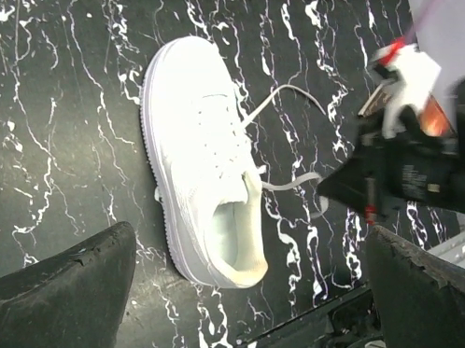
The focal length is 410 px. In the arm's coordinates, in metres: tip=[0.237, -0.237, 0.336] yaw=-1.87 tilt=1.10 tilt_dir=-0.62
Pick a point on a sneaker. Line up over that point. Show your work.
Sneaker: at (198, 146)
Where the gripper would land: (90, 235)
Offset right in the image ~ 0.084 m
Offset up in the image ~ 0.091 m
Image right, in the arm's axes = (cos(yaw), sin(yaw)) = (cos(-1.87), sin(-1.87)) = (-0.295, -0.956)
Image up, in the arm's axes = (-sin(yaw), cos(yaw)) = (0.956, -0.295)
Move = offset right * image right + offset up * image up = 0.084 * (-0.295, -0.956) + 0.091 * (0.956, -0.295) = (0.062, -0.107) m
New position = tip + move = (0.237, -0.237) + (0.062, -0.107) = (0.299, -0.344) m
Distance to move = sqrt(0.062**2 + (-0.107)**2) = 0.124 m
Lined up before moving (within 0.02 m)? 0.124 >= 0.02, so no
